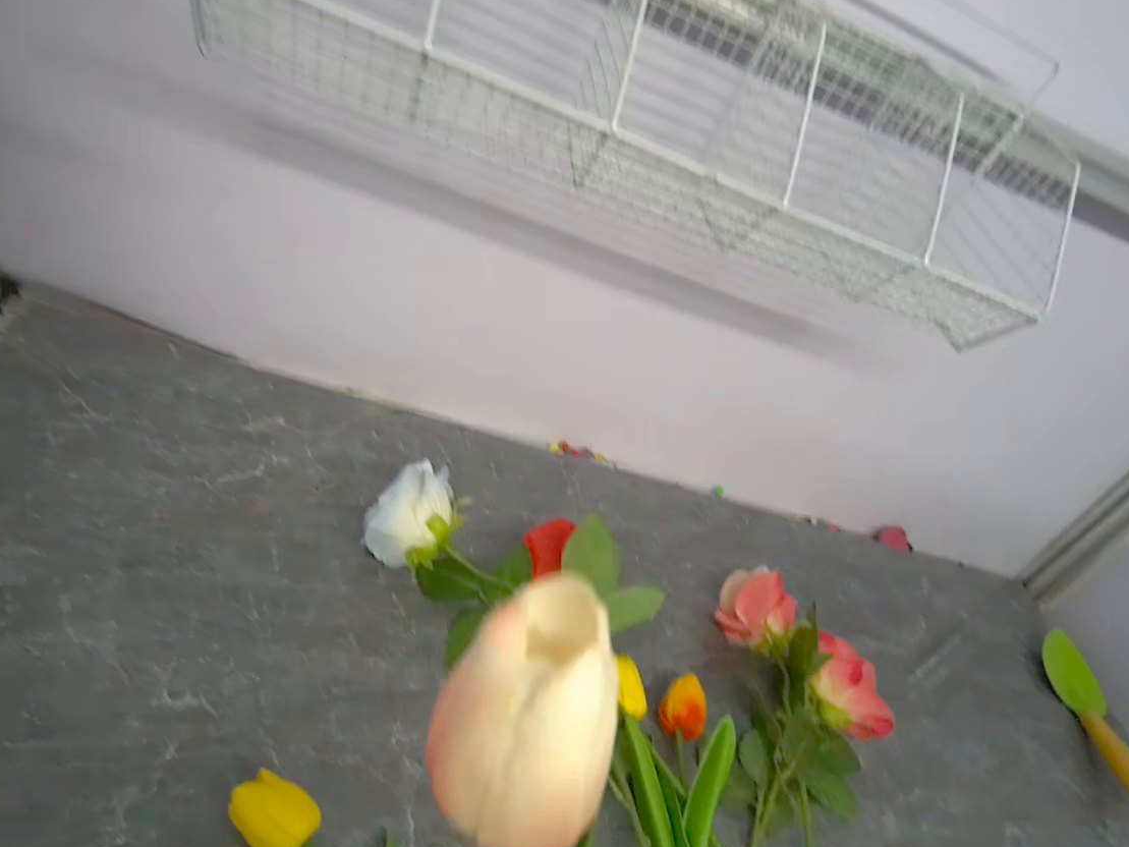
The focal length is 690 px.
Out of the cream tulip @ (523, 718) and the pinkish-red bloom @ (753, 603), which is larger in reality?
the pinkish-red bloom
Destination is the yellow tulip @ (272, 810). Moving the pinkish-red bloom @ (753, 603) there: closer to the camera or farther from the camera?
closer
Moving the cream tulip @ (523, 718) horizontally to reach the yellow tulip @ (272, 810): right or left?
left
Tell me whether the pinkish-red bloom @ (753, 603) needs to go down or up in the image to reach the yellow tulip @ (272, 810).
down
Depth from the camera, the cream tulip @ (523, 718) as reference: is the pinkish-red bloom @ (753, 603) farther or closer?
farther
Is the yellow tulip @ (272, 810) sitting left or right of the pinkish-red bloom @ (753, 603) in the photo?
left
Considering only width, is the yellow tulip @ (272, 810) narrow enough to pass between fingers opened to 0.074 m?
yes
